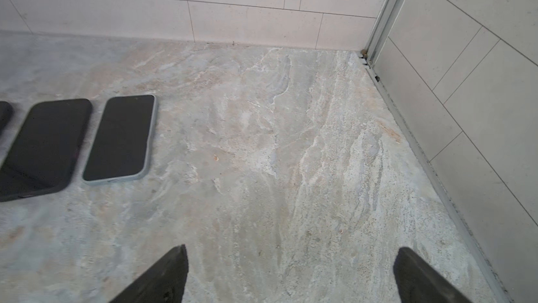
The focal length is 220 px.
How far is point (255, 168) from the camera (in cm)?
32.7
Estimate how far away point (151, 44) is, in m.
0.48
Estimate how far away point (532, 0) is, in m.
0.28
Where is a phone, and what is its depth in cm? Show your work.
Position in the image: (119, 158)
Edges: (95, 136), (150, 143)
Apparent size = sqrt((150 - 95)^2 + (143 - 136)^2) = 55 px
True size: about 7.9 cm
Depth = focal length * true size / apparent size = 220 * 7.9 / 55 = 31.6 cm
